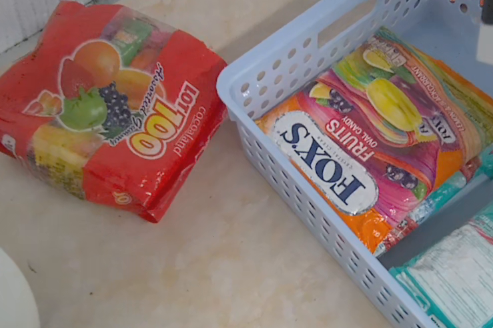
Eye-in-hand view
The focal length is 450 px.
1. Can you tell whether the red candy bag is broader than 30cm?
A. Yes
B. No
B.
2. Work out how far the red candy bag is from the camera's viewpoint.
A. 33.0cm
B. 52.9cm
A.
